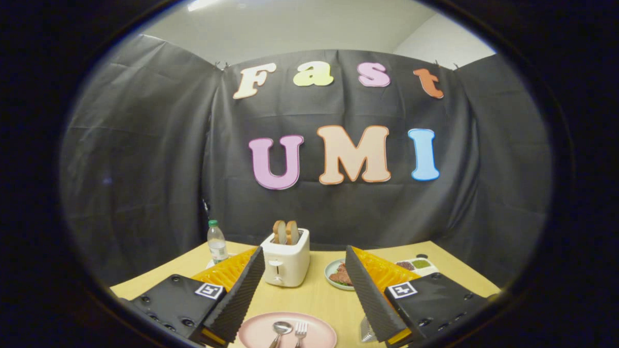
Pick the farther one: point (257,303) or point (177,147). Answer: point (177,147)
